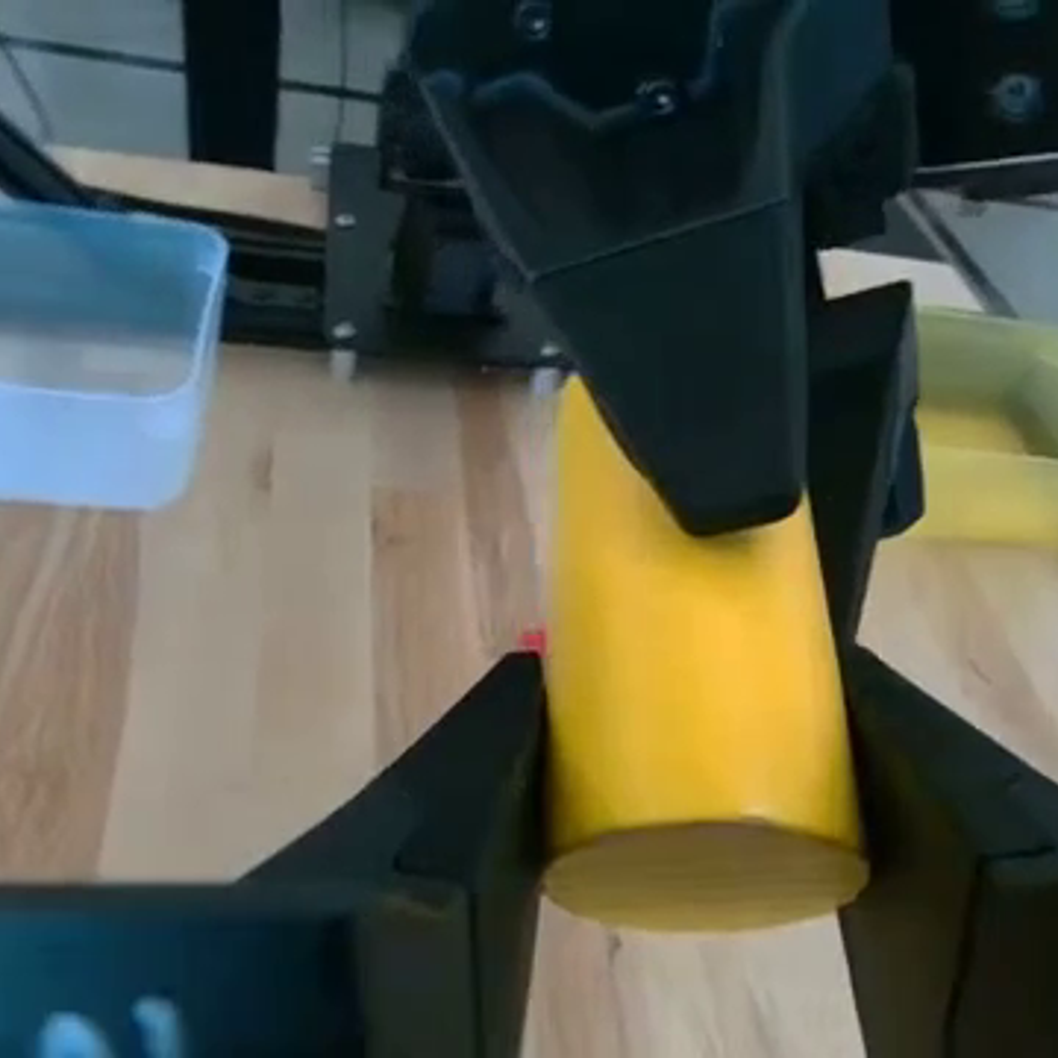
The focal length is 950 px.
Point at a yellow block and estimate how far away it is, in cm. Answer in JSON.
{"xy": [700, 765], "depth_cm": 8.0}
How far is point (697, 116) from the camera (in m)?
0.113
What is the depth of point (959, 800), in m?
0.069
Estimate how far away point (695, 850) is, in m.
0.082
